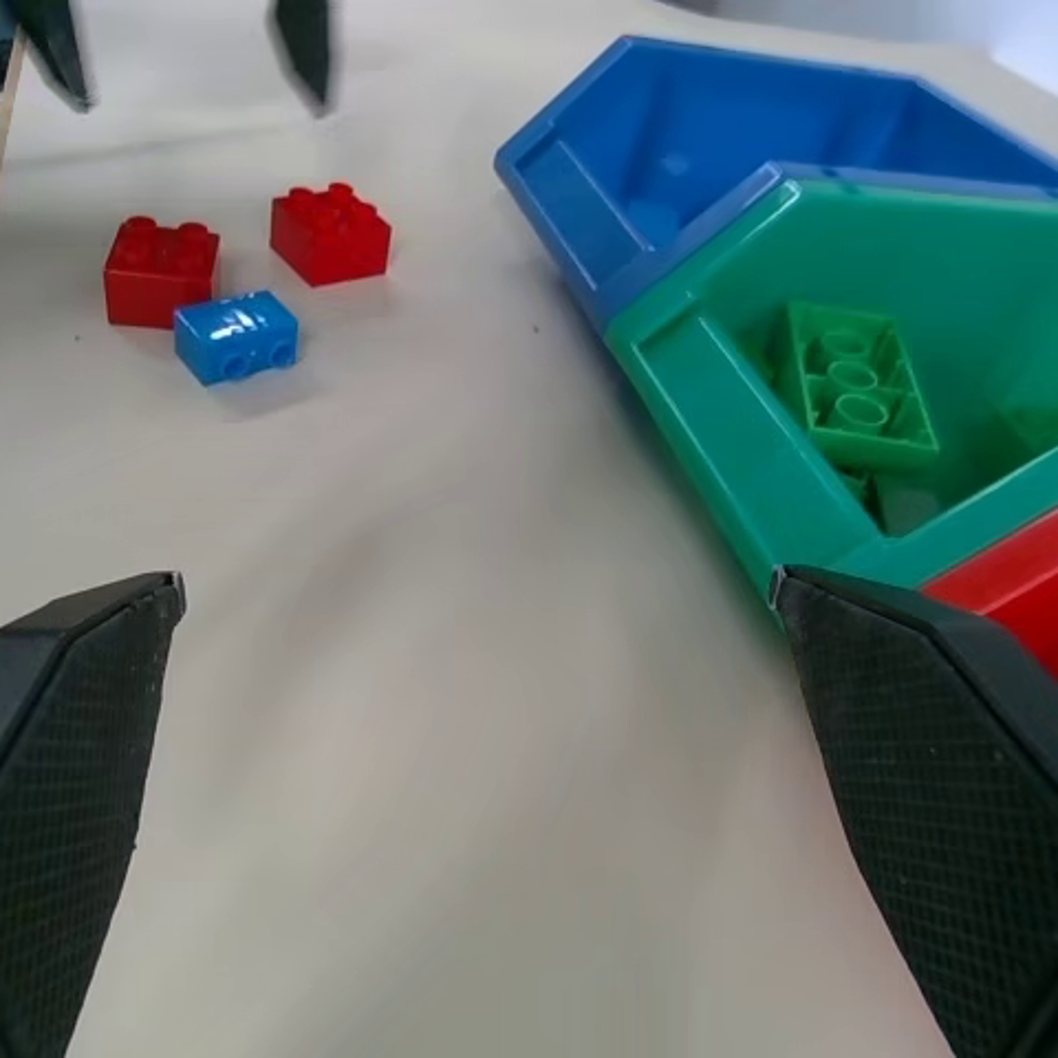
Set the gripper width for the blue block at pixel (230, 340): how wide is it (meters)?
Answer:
0.025 m or so.
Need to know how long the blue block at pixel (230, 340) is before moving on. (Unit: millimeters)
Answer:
That's around 37 mm.
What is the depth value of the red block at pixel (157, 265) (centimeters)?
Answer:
26.7 cm from the camera.
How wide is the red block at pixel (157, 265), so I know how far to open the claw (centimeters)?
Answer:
My estimate is 3.1 cm.
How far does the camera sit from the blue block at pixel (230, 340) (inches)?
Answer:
Depth: 10.1 in.
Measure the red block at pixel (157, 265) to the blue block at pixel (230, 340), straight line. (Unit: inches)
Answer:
roughly 1.4 in
